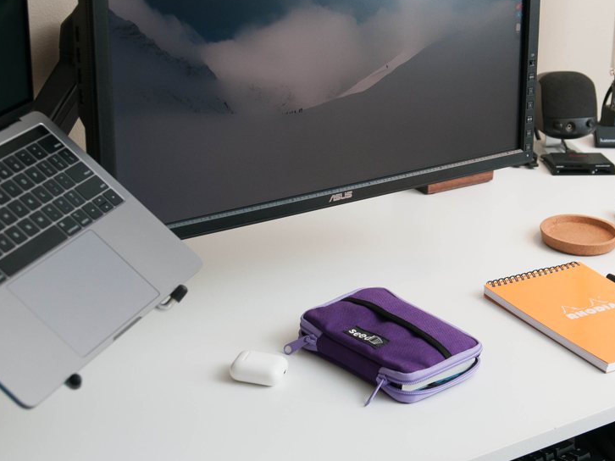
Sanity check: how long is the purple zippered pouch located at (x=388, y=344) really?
Around 0.15 metres, longest side.

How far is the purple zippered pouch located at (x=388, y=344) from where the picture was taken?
Its depth is about 1.34 metres.

